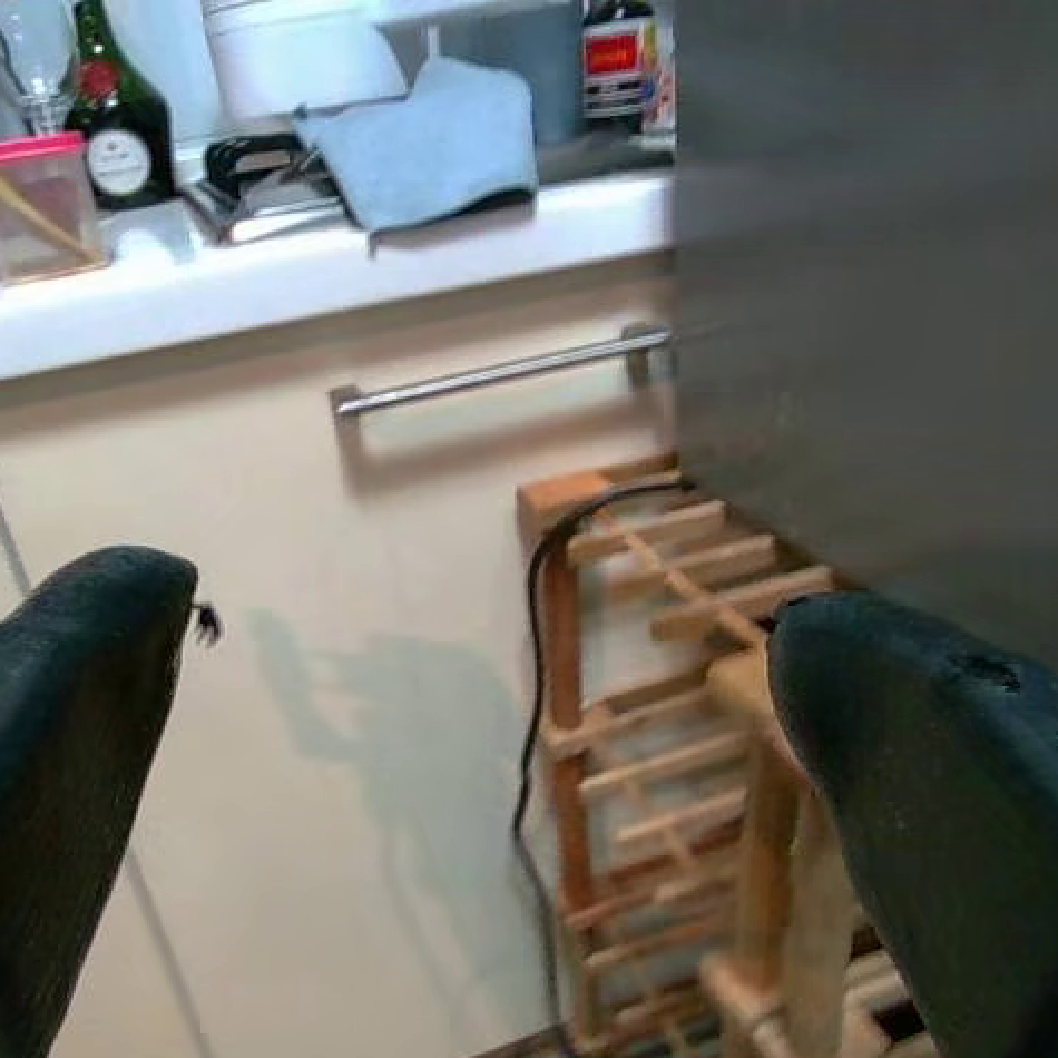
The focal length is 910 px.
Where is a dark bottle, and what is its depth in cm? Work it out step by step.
Pixel: (116, 125)
Endpoints: (71, 106), (164, 101)
Span in the image = √((164 - 71)² + (106 - 101)²) = 93 px
Real span ≈ 8.0 cm
Depth = focal length × real span / span in the image = 910 × 8.0 / 93 = 78.3 cm
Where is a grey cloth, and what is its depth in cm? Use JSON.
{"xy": [415, 139], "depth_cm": 49.3}
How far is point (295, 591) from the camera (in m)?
0.534
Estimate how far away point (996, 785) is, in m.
0.066
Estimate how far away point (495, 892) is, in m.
0.696
